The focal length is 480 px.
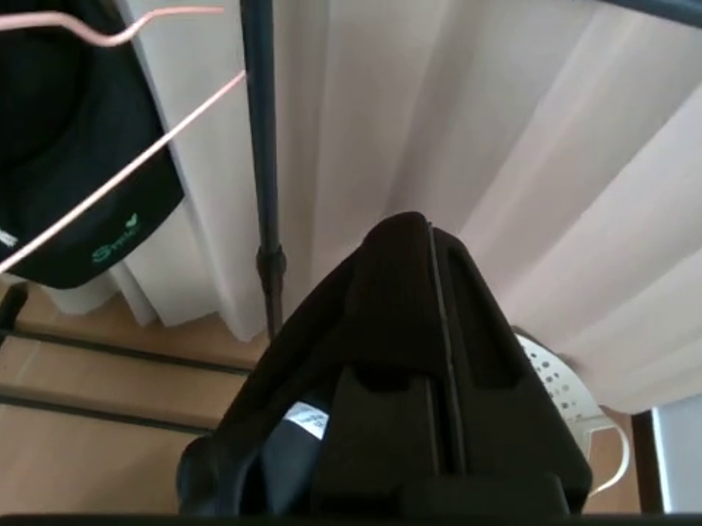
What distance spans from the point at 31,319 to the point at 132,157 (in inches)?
34.31

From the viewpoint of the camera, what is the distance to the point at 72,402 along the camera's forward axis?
3.897 ft

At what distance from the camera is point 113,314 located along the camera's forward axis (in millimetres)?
1302

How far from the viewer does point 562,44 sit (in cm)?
43.9

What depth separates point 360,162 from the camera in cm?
68.8

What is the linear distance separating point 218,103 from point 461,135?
316mm

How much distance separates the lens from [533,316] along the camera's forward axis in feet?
3.243

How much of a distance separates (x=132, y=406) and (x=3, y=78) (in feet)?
3.013

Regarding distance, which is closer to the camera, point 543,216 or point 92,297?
point 543,216

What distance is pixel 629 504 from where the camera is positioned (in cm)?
119.3

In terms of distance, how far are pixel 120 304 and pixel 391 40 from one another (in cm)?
109.1

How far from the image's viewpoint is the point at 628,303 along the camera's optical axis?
83.1 cm

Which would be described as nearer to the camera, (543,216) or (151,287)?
(543,216)

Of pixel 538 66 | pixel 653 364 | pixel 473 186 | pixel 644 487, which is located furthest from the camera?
pixel 644 487

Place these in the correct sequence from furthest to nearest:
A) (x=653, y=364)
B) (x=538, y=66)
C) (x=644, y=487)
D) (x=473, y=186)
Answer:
(x=644, y=487)
(x=653, y=364)
(x=473, y=186)
(x=538, y=66)

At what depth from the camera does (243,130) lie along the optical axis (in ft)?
2.281

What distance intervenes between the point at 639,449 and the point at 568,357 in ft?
1.338

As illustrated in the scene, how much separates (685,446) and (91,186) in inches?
51.83

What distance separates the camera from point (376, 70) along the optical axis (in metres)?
0.552

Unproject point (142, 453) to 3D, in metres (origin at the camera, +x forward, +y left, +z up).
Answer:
(1.150, 0.488, -0.451)

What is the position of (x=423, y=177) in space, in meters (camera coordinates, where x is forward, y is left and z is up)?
(0.713, -0.112, 0.129)

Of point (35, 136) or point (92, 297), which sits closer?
point (35, 136)

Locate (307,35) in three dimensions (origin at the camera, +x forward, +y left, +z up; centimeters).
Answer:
(50.7, 4.4, 24.1)
